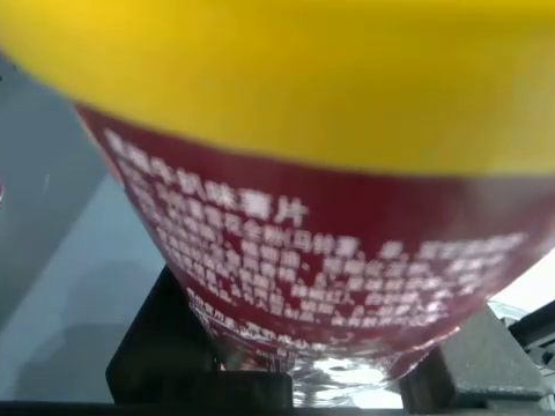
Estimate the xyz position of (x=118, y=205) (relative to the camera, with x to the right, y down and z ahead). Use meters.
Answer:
(-0.147, -0.002, 0.347)

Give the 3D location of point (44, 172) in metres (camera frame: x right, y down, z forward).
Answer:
(-0.224, -0.034, 0.358)

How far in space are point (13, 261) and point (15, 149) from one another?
5.57 inches

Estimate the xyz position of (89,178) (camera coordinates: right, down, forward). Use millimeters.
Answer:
(-183, -28, 363)

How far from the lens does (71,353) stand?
255 mm

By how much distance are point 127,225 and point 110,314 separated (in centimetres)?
8.5

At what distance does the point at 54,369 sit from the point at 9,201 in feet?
0.54

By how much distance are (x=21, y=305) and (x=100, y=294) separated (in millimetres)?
53

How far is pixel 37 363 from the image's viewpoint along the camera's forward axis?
247 millimetres

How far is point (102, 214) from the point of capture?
33.7cm

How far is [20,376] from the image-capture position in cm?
24.0

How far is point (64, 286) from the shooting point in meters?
0.29

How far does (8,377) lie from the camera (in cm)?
23.9

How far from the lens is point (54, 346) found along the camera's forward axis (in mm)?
256

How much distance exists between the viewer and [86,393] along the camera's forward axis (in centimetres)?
24.2

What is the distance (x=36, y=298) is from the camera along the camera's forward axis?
0.900 feet

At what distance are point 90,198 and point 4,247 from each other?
0.262ft

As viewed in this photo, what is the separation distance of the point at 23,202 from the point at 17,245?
4.8 cm
